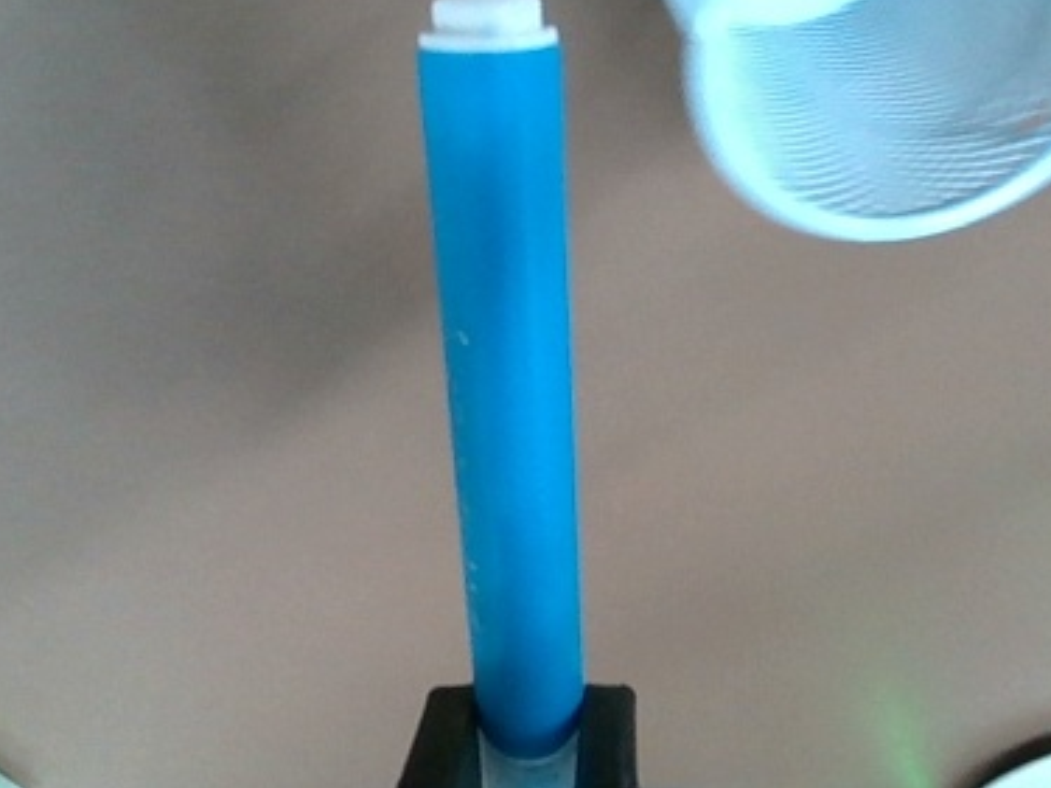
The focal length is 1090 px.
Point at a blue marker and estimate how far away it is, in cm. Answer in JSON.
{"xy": [491, 63], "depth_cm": 10.9}
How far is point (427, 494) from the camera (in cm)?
39.5
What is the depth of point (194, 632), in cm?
42.8
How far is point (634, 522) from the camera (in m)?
0.420
